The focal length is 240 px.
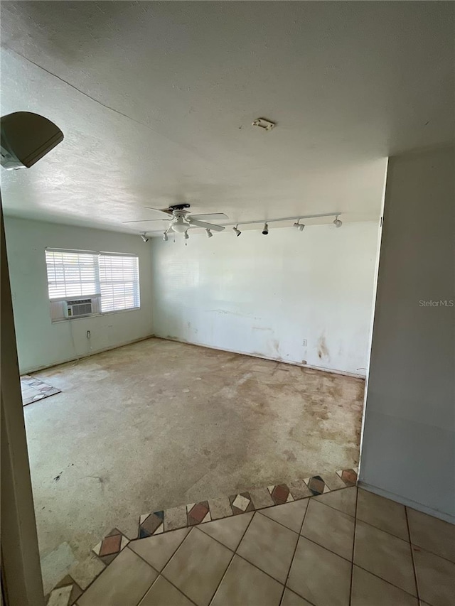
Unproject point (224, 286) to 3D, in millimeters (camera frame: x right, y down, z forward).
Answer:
(-64, -328, 4875)

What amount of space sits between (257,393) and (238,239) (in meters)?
2.76

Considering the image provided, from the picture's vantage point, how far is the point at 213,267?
495 cm

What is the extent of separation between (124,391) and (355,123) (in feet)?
11.7

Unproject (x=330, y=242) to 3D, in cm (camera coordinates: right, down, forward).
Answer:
(163, -95, 382)

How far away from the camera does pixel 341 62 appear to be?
0.87 metres

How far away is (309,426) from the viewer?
102 inches

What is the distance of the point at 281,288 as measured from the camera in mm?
4312

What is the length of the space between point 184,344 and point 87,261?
253 centimetres

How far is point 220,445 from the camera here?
2.28 metres

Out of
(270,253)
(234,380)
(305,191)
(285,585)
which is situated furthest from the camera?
(270,253)

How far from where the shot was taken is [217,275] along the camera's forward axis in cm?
493

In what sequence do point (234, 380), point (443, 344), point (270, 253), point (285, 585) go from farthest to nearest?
point (270, 253)
point (234, 380)
point (443, 344)
point (285, 585)

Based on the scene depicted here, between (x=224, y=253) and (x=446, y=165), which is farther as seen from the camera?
(x=224, y=253)

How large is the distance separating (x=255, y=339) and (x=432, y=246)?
3.39 metres

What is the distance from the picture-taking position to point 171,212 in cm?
290

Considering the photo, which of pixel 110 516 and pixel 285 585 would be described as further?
pixel 110 516

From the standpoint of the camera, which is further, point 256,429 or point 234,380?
point 234,380

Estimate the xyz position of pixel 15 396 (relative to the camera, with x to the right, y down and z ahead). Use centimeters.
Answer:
(-61, 27, 69)

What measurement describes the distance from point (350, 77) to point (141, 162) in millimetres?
1329

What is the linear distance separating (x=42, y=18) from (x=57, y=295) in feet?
13.5

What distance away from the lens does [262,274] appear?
4.45 meters

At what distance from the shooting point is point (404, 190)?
5.09ft
